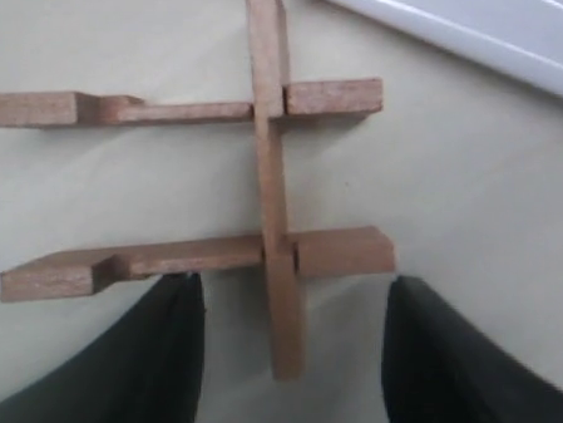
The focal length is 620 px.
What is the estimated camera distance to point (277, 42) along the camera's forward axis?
113 mm

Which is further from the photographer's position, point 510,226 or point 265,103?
point 510,226

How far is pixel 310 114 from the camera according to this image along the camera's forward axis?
0.12 metres

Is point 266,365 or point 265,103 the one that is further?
point 266,365

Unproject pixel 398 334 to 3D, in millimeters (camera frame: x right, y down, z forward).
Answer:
(20, 21, 108)

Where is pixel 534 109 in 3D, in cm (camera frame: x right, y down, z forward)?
(5.5, -2.2, 13.3)

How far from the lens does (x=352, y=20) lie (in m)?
0.13

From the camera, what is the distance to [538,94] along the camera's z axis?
132 mm

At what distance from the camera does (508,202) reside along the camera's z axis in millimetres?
135

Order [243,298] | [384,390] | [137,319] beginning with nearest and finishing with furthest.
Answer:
[137,319] < [384,390] < [243,298]

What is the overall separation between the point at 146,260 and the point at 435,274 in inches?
2.48

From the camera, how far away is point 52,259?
0.13 m

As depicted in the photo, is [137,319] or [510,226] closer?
[137,319]

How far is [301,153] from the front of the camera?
0.14 m

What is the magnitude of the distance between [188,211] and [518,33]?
0.269 feet

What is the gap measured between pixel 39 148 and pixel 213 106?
0.147 ft

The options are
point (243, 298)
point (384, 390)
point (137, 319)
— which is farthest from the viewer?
point (243, 298)

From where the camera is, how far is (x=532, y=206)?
13.5cm

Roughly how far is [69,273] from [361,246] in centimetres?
5.5

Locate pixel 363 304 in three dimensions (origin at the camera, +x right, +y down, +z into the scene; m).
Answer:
(0.018, 0.021, 0.140)

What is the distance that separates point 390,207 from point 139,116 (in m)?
0.06

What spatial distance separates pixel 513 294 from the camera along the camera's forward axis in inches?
5.40

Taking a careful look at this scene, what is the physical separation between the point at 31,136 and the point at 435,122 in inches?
3.53
